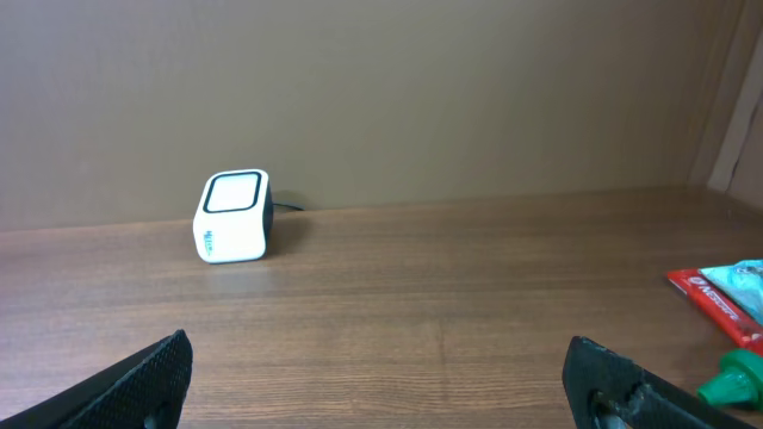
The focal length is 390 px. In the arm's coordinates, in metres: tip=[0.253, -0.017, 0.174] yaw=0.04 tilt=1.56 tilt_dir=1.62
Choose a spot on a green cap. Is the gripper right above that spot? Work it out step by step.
Green cap: at (734, 387)
Going straight down, the gripper lands: below the picture
Offset right in the picture: about 0.240 m
Offset up in the picture: about 0.125 m
Picture right, in the arm's axes = (cos(yaw), sin(yaw)) = (cos(0.04), sin(0.04)) = (0.999, 0.040)
Picture up, in the arm's axes = (-sin(yaw), cos(yaw)) = (-0.040, 0.999)
Move = offset right * picture right + offset up * picture up = 0.240 * (0.999, 0.040) + 0.125 * (-0.040, 0.999) = (0.235, 0.134) m
Target = tip + move = (0.253, -0.017) + (0.235, 0.134) = (0.488, 0.117) m
Length of the move = sqrt(0.235^2 + 0.134^2) = 0.271 m
Lined up (within 0.02 m)? 0.271 >= 0.02, so no
